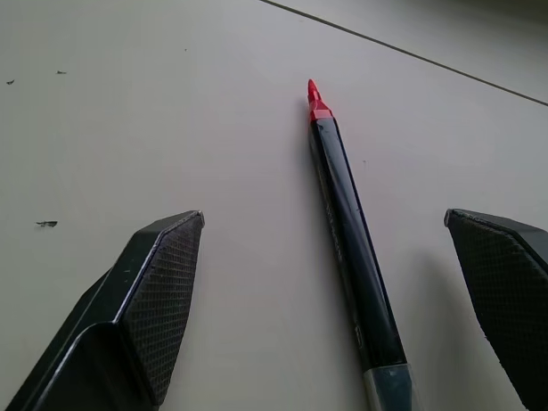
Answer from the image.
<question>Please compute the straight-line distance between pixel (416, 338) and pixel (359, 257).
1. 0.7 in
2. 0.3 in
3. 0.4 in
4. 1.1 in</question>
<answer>4</answer>
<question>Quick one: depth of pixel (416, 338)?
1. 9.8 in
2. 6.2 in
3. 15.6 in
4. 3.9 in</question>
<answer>4</answer>
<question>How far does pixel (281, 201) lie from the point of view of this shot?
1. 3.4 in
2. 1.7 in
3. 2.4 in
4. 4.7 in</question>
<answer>4</answer>
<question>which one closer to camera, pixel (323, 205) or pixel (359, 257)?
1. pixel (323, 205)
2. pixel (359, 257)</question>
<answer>2</answer>
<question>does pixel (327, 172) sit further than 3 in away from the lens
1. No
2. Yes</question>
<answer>2</answer>
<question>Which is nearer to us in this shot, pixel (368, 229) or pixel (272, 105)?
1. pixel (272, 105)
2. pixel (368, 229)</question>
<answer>2</answer>
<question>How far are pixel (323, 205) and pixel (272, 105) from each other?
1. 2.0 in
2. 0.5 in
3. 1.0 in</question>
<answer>1</answer>
